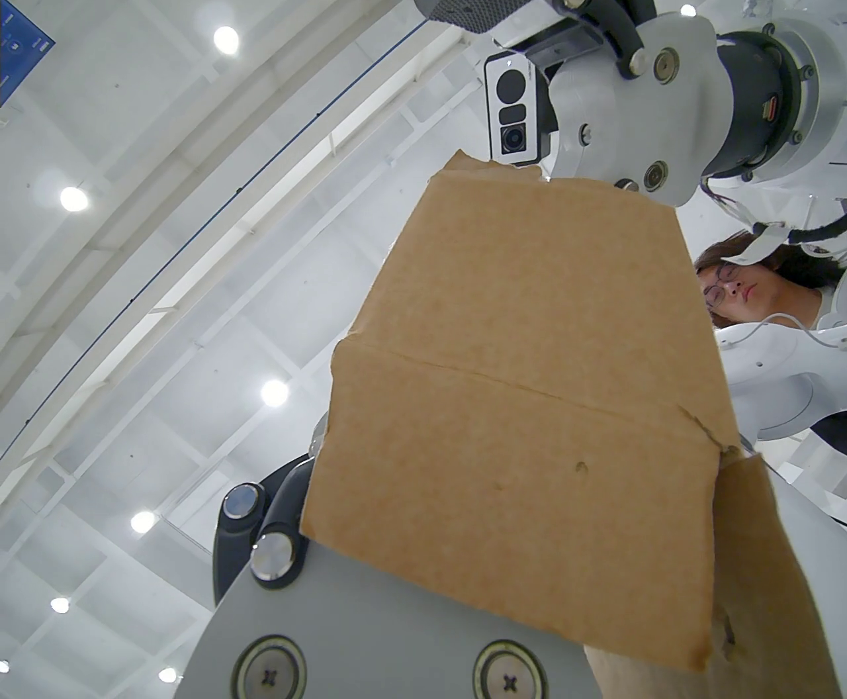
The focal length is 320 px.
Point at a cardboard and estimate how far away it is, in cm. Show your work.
Pixel: (531, 430)
Edge pixels: (333, 387), (720, 459)
Size in pixels = √((720 − 333)² + (459 − 387)²) = 394 px
Actual size ≈ 8.0 cm
Distance from the camera = focal length × actual size / size in pixels = 320 × 8.0 / 394 = 6.5 cm
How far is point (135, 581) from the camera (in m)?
3.55
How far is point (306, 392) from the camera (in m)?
3.66
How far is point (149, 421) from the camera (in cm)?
344.3
